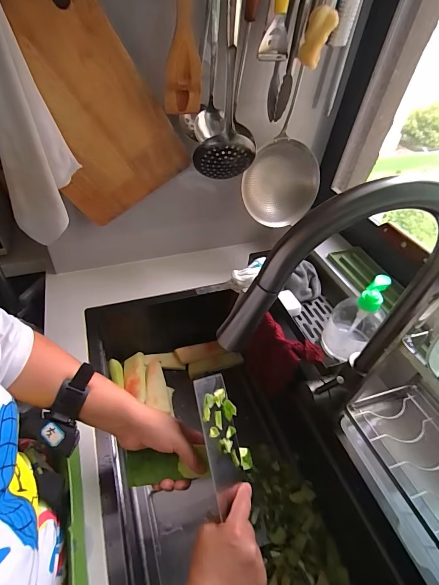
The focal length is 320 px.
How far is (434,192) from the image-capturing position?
285mm

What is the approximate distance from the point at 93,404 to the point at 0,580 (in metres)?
0.204

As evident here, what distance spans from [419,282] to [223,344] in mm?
230

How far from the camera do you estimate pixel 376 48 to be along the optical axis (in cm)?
61.1

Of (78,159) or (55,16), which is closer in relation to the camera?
(55,16)

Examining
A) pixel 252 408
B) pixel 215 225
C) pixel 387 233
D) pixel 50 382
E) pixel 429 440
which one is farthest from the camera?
pixel 215 225

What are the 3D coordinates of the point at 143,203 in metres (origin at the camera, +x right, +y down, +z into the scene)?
(-0.211, -0.243, 0.846)

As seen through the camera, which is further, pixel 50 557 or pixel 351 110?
pixel 351 110

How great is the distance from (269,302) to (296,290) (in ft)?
1.187

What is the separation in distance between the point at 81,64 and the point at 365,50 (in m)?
0.522

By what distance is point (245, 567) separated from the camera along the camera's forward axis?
36.8 cm

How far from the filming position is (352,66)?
65.7 centimetres

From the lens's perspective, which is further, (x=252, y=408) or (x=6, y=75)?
(x=252, y=408)

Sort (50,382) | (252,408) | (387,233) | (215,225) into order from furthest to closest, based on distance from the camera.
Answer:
(215,225)
(252,408)
(387,233)
(50,382)

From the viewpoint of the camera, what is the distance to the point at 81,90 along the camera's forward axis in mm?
481

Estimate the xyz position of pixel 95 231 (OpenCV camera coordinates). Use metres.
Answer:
(-0.328, -0.160, 0.796)

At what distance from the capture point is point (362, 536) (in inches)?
23.85

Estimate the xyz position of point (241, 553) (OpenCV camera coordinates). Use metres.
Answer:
(0.021, 0.292, 0.369)

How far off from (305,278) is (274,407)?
0.299 m

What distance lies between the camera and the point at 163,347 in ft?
2.640

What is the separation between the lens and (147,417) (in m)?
0.425

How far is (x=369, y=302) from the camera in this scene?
525 millimetres

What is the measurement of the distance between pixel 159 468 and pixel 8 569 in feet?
0.768
